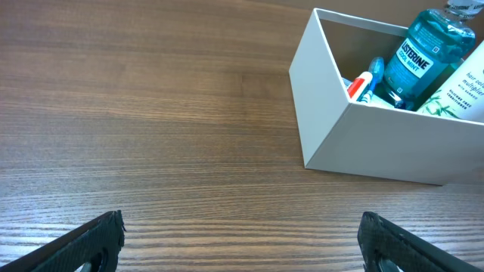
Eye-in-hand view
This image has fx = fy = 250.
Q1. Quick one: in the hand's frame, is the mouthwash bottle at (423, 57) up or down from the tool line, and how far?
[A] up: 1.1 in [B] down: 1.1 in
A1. A

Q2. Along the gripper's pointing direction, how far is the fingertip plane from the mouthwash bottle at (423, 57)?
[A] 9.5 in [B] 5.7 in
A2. A

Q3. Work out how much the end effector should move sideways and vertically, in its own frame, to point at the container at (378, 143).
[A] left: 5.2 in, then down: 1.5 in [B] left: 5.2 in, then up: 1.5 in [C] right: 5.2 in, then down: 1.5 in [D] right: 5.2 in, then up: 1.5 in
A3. C

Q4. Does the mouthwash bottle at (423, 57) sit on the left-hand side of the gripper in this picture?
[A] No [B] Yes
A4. A

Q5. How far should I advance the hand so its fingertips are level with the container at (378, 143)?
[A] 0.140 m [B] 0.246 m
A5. A

